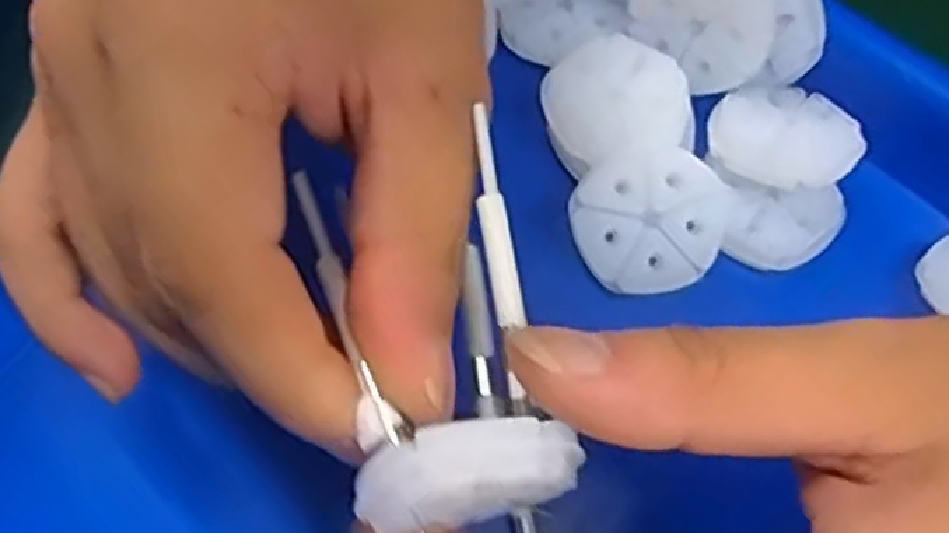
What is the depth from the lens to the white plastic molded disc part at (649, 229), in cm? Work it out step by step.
Opposite edges: (567, 212), (729, 212)
Actual size parallel to the image plane ≈ 4.2 cm
Size in the image = 729 − 567 = 162 px
Focal length ≈ 950 px
Distance = focal length × actual size ÷ size in the image = 950 × 4.2 ÷ 162 = 24.6 cm
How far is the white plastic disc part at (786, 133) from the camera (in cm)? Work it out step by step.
Opposite edges: (708, 143), (866, 143)
Actual size parallel to the image plane ≈ 4.2 cm
Size in the image = 866 − 708 = 158 px
Distance = focal length × actual size ÷ size in the image = 950 × 4.2 ÷ 158 = 25.3 cm
